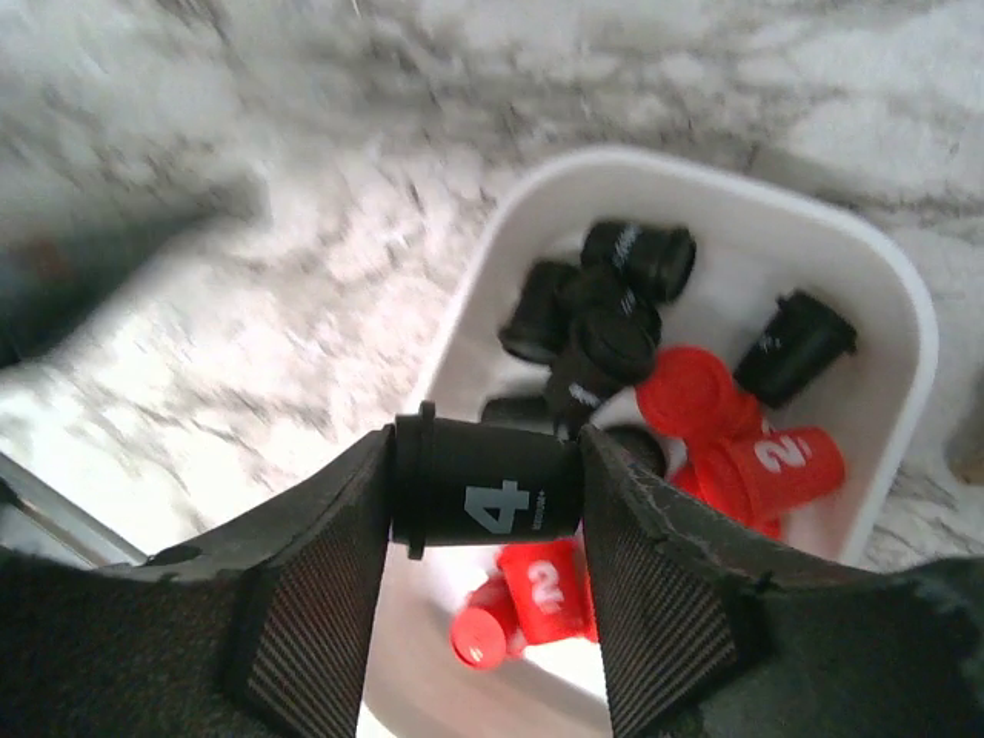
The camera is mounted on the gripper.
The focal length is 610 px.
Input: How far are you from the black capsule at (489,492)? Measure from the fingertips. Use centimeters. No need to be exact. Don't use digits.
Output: two centimetres
